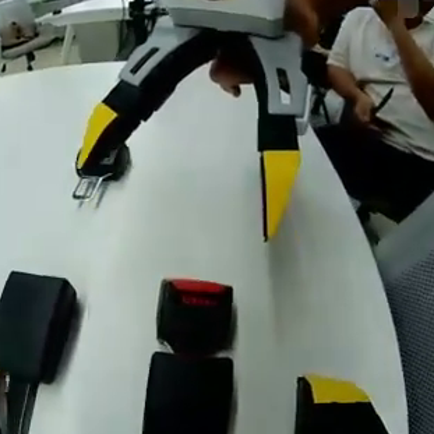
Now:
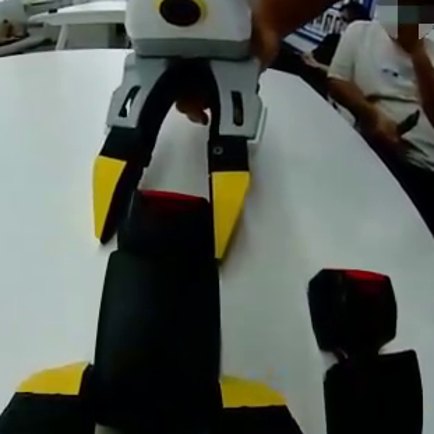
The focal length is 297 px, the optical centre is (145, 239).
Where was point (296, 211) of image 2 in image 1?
[191, 217]
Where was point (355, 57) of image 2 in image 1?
[350, 44]
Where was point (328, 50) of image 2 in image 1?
[331, 37]
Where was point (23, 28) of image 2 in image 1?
[31, 29]
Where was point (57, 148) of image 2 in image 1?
[19, 174]
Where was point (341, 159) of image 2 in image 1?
hidden
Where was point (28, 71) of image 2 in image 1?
[15, 93]
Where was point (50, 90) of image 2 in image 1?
[28, 114]
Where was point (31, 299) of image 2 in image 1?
out of view
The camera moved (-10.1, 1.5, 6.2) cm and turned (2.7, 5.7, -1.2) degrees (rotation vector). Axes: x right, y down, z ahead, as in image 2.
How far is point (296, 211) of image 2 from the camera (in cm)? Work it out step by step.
In image 1: (191, 217)
Lens distortion: too large to triangulate
Estimated depth ~ 20.8 cm
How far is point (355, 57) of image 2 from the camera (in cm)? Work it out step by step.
In image 1: (350, 44)
Lens distortion: too large to triangulate
Estimated depth ~ 63.2 cm
